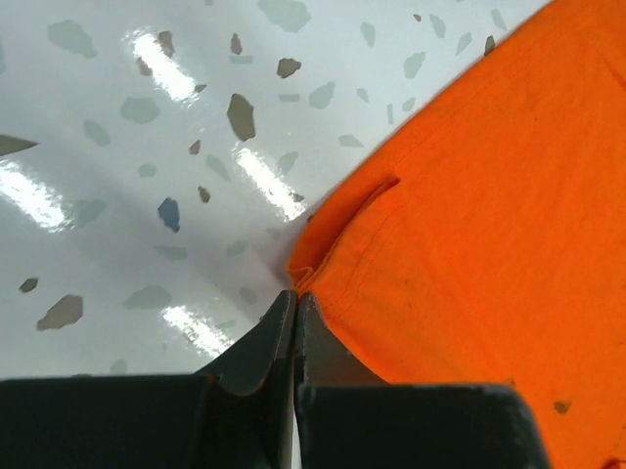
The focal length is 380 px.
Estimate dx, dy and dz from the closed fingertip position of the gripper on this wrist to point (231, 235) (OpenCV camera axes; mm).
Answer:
(-35, -25, 39)

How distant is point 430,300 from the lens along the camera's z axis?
0.235 meters

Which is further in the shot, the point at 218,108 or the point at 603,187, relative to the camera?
the point at 603,187

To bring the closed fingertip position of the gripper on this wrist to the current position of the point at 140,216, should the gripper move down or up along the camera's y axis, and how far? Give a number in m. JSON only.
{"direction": "up", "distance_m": 0.034}

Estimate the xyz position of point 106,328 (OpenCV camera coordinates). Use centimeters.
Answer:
(-9.8, 4.2, 17.3)

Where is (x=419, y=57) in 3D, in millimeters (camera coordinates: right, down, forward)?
(54, -99, 207)

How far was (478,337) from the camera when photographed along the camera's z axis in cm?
25.7

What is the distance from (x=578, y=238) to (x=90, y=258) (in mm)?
309

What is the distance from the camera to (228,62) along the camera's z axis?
0.171 meters

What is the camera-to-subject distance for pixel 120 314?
0.174 meters

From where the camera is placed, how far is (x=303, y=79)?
0.608 feet

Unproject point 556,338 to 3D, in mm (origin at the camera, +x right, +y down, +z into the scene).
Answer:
(179, 76, 286)

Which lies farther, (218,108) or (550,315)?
(550,315)

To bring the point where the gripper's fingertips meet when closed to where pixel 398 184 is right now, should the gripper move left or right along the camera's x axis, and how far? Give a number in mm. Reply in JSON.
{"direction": "right", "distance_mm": 52}

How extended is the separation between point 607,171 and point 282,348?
0.293 meters

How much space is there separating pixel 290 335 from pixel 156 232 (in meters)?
0.103

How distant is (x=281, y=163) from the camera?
0.620ft

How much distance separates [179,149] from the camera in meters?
0.171

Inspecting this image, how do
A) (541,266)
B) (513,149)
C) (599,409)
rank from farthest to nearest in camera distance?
(599,409), (541,266), (513,149)

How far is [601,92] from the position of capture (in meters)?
0.256

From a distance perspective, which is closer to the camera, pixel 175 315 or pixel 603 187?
pixel 175 315

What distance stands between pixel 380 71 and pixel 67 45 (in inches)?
5.56

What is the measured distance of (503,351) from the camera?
26.8 centimetres

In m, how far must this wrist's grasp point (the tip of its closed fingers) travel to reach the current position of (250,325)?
0.062

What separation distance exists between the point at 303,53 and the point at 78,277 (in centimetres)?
14.5

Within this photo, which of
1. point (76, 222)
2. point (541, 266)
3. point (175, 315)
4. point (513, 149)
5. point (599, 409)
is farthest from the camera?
point (599, 409)
